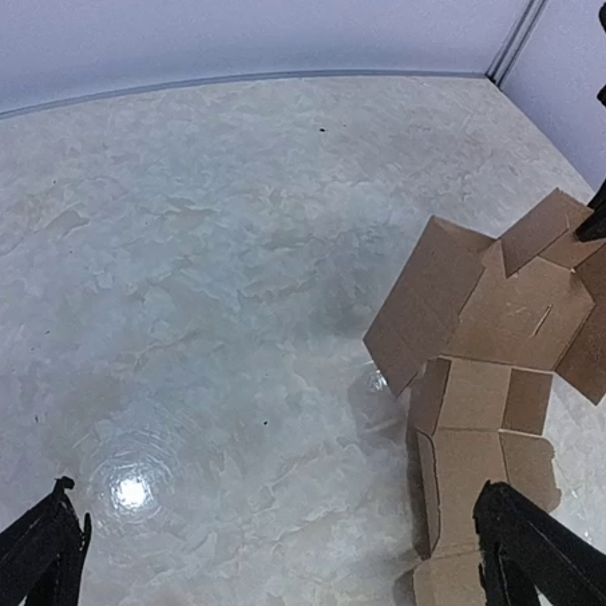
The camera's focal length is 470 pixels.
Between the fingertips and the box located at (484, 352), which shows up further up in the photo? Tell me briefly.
In the photo, the box located at (484, 352) appears further up.
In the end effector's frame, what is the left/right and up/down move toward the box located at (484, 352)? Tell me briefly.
Move the gripper 174 mm right and 118 mm down.
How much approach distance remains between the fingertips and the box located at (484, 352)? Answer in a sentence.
In the pointing direction, the distance still to close between the jaws and the box located at (484, 352) is 233 mm.
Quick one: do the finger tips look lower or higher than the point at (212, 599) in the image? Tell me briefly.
In the image, the finger tips appear higher than the point at (212, 599).
